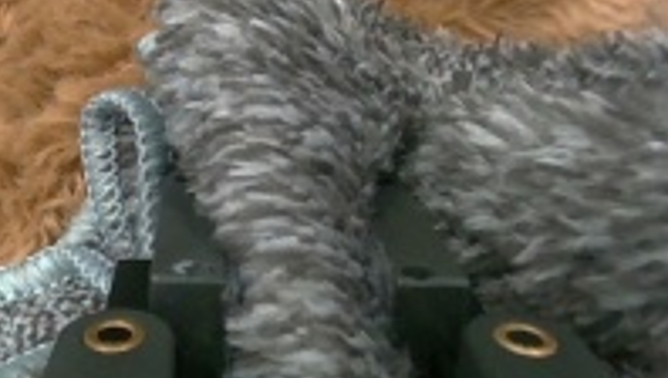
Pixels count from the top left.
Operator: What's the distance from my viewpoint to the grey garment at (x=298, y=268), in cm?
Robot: I'd estimate 8.0 centimetres.
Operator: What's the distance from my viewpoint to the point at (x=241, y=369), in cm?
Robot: I'd estimate 7.5 centimetres.
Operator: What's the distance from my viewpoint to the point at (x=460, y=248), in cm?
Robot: I'd estimate 10.0 centimetres.
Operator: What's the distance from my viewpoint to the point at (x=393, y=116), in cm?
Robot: I'd estimate 10.8 centimetres.
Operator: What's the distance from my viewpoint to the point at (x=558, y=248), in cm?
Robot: I'd estimate 9.7 centimetres.
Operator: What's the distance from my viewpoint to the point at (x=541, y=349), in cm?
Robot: I'd estimate 7.4 centimetres.
